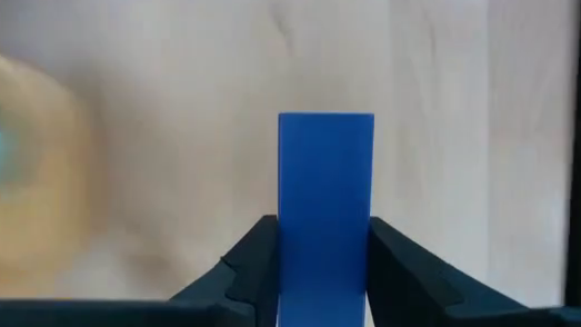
The distance from the camera to point (16,172) comes out to 15.7 cm.
In this image, the depth of point (476,201) is roughly 21.7 cm.
Along the camera's viewing axis, the purple bar at (327,224) is 9.1 cm out.
